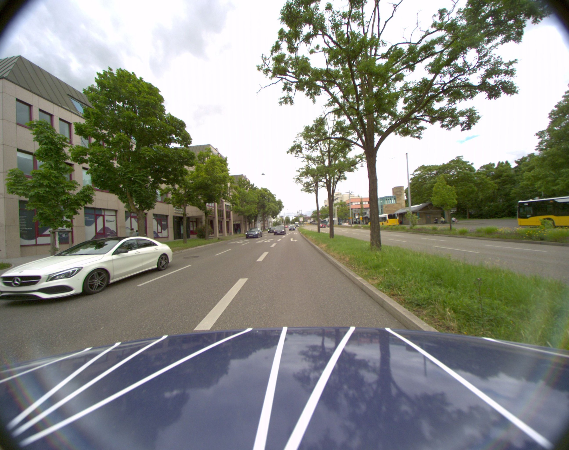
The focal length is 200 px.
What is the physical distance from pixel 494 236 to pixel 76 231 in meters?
31.9

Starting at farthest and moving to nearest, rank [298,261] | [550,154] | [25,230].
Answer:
[550,154], [25,230], [298,261]

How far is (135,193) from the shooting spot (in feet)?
40.4

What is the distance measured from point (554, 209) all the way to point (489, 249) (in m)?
16.1

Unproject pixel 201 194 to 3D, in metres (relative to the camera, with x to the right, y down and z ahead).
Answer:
(-10.47, -4.03, 24.78)

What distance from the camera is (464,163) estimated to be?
35756 millimetres

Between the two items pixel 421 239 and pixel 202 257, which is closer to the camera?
pixel 202 257

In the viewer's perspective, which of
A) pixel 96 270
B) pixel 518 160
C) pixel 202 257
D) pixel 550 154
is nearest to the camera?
pixel 96 270

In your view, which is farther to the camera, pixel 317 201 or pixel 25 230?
pixel 317 201

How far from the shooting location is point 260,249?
14402 mm

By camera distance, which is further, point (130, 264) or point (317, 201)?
point (317, 201)

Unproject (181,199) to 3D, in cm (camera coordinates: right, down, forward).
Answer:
(-1014, -269, 1941)

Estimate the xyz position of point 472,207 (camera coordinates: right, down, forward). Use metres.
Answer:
(55.41, -5.98, 59.33)

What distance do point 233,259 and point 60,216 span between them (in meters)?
7.16

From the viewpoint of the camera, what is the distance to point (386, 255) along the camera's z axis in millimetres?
8066

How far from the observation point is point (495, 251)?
33.9 feet

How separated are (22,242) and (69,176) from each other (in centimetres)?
1001

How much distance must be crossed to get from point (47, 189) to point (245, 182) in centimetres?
4019

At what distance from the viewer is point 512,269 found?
6.39 m

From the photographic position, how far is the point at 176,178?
48.3 ft

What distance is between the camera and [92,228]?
56.8 ft

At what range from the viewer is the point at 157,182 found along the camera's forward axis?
1576 centimetres

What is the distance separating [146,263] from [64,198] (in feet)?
15.3
